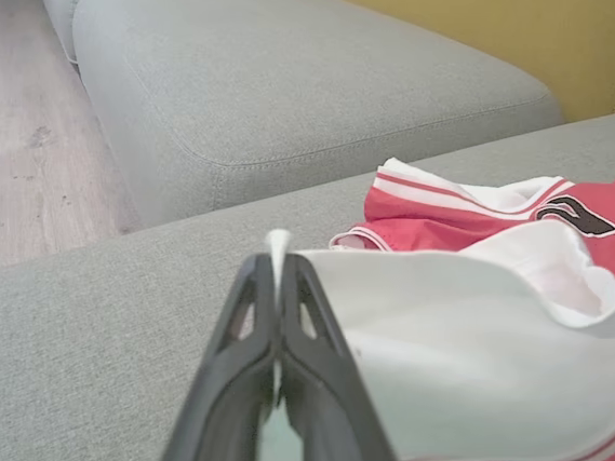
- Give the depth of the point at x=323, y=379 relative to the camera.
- Approx. 0.074 m
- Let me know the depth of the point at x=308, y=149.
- Approx. 0.587 m
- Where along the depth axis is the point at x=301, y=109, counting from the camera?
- Approx. 0.630 m
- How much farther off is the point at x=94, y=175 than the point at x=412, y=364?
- Approx. 1.093 m
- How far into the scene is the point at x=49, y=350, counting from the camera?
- Approx. 0.287 m
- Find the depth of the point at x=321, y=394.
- Approx. 0.073 m
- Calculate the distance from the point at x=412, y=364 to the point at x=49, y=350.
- Approx. 0.243 m
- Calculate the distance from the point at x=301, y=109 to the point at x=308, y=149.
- Approx. 0.069 m
